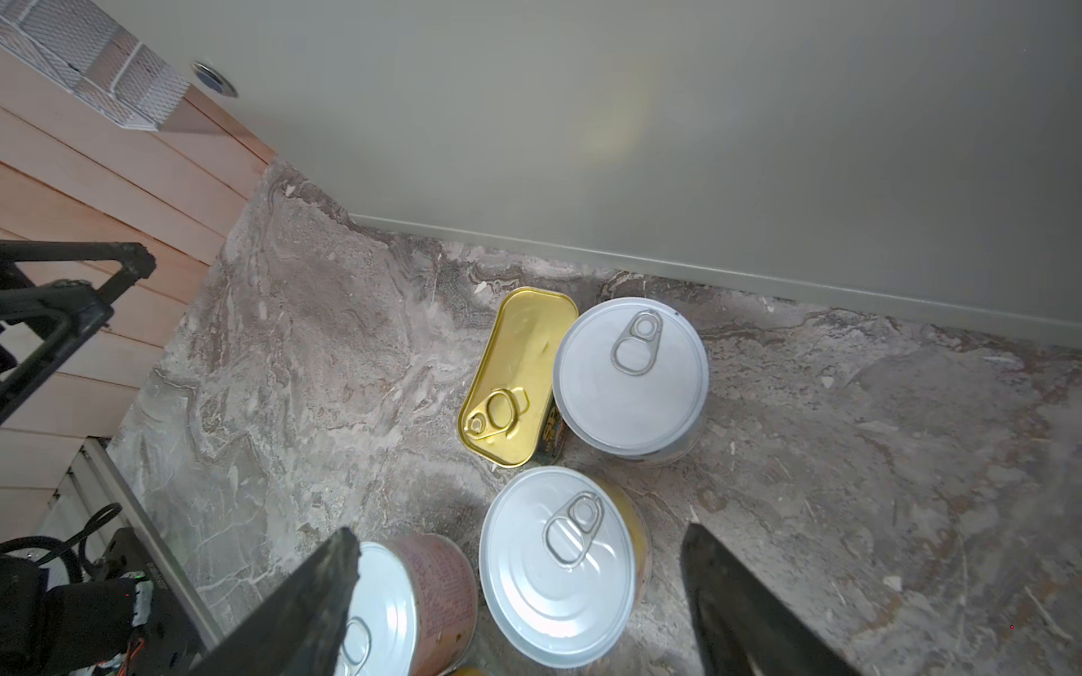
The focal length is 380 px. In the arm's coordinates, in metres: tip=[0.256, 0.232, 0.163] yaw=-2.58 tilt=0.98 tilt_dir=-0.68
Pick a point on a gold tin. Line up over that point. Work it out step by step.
Gold tin: at (509, 416)
Going straight down, the gripper lands at: (599, 532)
Offset right in the image ≈ -0.050 m
Offset up in the image ≈ 0.056 m
Image right, in the arm's axes = (cos(yaw), sin(yaw)) = (cos(-2.58), sin(-2.58)) = (-0.846, -0.533)
Image up, in the arm's axes = (-sin(yaw), cos(yaw)) = (0.533, -0.846)
Move = offset right × image right + offset up × image up = -0.050 × (-0.846, -0.533) + 0.056 × (0.533, -0.846) = (0.072, -0.021) m
Target = tip + move = (0.256, 0.232) + (0.072, -0.021) = (0.328, 0.211) m
Distance to move = √(0.072² + (-0.021)²) = 0.075 m
Already lined up (within 0.02 m)? 0.075 ≥ 0.02, so no
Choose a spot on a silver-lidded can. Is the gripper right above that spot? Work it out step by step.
Silver-lidded can: at (633, 367)
Going straight down, the gripper lands at: (599, 532)
Offset right in the image ≈ 0.024 m
Offset up in the image ≈ 0.069 m
Image right, in the arm's axes = (cos(yaw), sin(yaw)) = (cos(-2.58), sin(-2.58)) = (-0.846, -0.533)
Image up, in the arm's axes = (-sin(yaw), cos(yaw)) = (0.533, -0.846)
Move = offset right × image right + offset up × image up = 0.024 × (-0.846, -0.533) + 0.069 × (0.533, -0.846) = (0.016, -0.071) m
Target = tip + move = (0.256, 0.232) + (0.016, -0.071) = (0.272, 0.161) m
Distance to move = √(0.016² + (-0.071)²) = 0.073 m
Lined up (within 0.02 m)? 0.073 ≥ 0.02, so no
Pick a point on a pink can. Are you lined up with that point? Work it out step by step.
Pink can: at (411, 623)
Going straight down, the gripper lands at: (599, 532)
Offset right in the image ≈ -0.099 m
Offset up in the image ≈ -0.038 m
Image right, in the arm's axes = (cos(yaw), sin(yaw)) = (cos(-2.58), sin(-2.58)) = (-0.846, -0.533)
Image up, in the arm's axes = (-sin(yaw), cos(yaw)) = (0.533, -0.846)
Move = offset right × image right + offset up × image up = -0.099 × (-0.846, -0.533) + (-0.038) × (0.533, -0.846) = (0.064, 0.085) m
Target = tip + move = (0.256, 0.232) + (0.064, 0.085) = (0.320, 0.317) m
Distance to move = √(0.064² + 0.085²) = 0.106 m
Lined up (within 0.02 m)? 0.106 ≥ 0.02, so no
